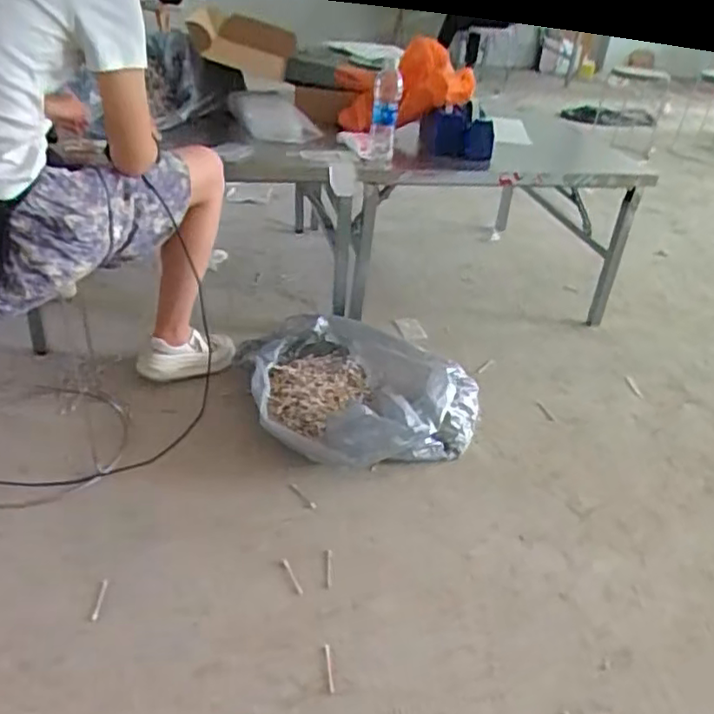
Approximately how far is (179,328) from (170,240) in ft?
0.607

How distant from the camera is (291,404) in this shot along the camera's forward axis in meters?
1.380

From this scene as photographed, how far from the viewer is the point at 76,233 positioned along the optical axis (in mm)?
964

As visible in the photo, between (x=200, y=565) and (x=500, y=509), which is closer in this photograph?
(x=200, y=565)

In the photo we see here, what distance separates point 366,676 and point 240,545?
0.334 meters

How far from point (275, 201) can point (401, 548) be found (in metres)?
1.352

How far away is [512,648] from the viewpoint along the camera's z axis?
3.361 ft

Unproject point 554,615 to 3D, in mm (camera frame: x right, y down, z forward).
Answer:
(330, 431, 1084)

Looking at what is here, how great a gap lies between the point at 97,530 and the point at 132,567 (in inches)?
4.26

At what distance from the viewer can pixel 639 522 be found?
4.255 ft

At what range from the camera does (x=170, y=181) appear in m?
1.138

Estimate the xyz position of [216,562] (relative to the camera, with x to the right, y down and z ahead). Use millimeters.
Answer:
(-244, 358, 1131)

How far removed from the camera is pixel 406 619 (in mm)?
1053

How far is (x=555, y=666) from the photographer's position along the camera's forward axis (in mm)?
1009

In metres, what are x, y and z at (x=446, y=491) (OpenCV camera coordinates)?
(0.182, 0.271, 1.313)

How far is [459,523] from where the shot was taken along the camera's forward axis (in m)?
1.248

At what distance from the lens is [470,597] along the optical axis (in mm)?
1105

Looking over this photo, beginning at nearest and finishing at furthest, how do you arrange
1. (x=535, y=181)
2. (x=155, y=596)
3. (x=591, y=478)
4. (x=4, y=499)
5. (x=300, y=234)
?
(x=155, y=596), (x=4, y=499), (x=591, y=478), (x=535, y=181), (x=300, y=234)

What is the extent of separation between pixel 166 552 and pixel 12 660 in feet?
0.909

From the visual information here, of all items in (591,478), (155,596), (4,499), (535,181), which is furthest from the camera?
(535,181)

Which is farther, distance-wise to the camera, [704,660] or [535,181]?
[535,181]

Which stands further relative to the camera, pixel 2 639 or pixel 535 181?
pixel 535 181

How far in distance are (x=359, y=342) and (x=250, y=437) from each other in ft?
1.127
